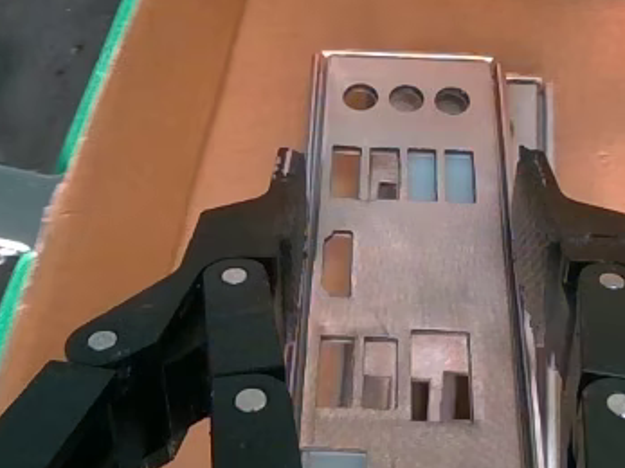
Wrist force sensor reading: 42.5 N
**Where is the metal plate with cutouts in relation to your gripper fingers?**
The metal plate is between your two black gripper fingers.

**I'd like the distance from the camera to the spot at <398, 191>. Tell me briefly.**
Close to 171mm.

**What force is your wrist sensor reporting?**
42.5 N

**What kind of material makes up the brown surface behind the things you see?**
The brown surface looks like cardboard, as in a cardboard box.

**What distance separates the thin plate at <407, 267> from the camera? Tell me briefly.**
160mm, roughly.

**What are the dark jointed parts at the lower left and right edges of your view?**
Your gripper's fingers

